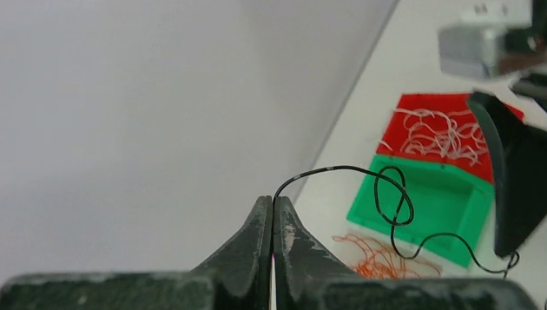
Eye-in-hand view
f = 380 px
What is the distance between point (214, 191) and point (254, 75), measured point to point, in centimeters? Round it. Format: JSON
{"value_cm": 24}
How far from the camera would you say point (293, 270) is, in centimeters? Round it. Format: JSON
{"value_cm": 8}
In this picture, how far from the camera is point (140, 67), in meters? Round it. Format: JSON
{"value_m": 0.62}
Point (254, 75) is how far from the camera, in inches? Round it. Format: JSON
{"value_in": 29}
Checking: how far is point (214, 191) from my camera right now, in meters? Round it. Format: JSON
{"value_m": 0.73}
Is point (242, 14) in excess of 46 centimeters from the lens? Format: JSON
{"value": true}
